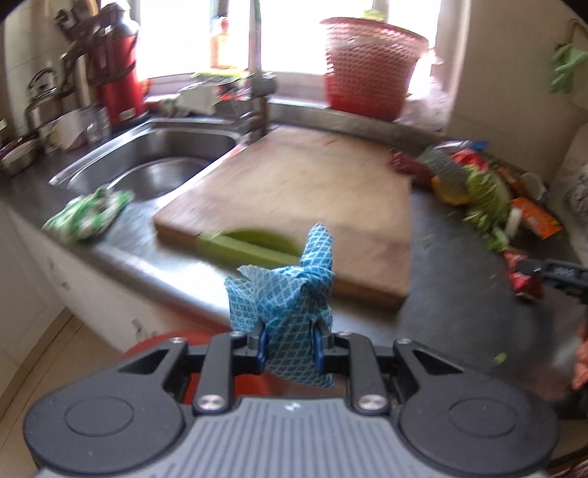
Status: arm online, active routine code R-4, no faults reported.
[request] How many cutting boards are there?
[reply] Just one.
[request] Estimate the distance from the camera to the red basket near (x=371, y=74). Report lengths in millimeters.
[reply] Its depth is about 425 mm.
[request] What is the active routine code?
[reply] The active routine code is R-4.
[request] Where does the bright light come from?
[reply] Bright light comes in through the window at the back.
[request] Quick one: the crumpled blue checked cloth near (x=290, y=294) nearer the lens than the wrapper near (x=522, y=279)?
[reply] yep
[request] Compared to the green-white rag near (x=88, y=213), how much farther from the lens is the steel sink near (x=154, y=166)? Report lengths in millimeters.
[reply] by 342 mm
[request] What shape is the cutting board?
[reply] The cutting board is roughly rectangular.
